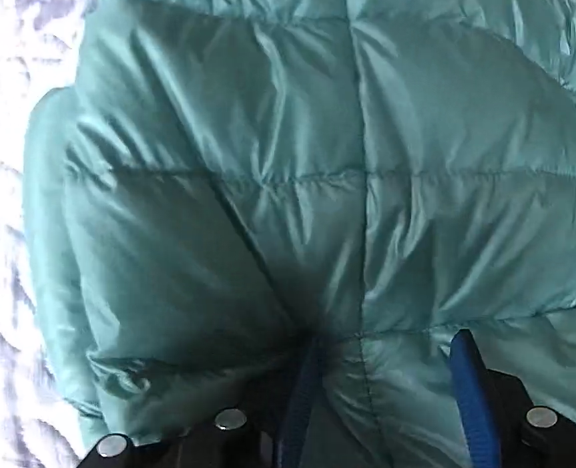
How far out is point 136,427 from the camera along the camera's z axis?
9.1 centimetres

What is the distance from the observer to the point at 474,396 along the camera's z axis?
0.266ft

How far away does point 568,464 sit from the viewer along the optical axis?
50 mm

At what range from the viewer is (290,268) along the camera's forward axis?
0.12 m

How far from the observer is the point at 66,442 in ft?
0.42

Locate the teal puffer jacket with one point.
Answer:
(452, 195)

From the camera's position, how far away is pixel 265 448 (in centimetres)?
7.0

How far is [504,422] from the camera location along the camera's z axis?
0.07 metres

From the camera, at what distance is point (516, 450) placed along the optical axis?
0.06 m
